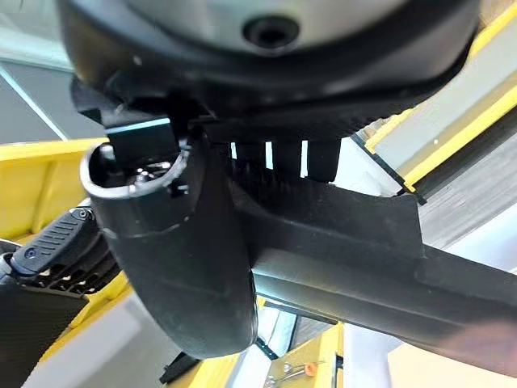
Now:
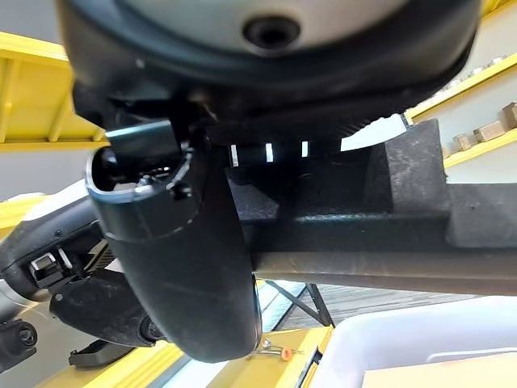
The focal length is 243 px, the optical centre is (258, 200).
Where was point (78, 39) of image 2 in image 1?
on the gripper
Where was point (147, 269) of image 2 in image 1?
on the gripper
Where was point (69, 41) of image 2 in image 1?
on the gripper
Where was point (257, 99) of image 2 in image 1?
on the gripper
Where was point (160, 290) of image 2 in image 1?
on the gripper
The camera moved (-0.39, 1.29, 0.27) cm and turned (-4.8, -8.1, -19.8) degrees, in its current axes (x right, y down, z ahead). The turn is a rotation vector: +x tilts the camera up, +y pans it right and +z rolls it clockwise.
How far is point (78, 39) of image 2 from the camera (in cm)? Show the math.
Match in image 1: it moves with the camera, so can't triangulate
Estimated depth: about 4.7 cm
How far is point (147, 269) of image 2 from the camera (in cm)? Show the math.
Match in image 1: it moves with the camera, so can't triangulate
Estimated depth: about 6.4 cm
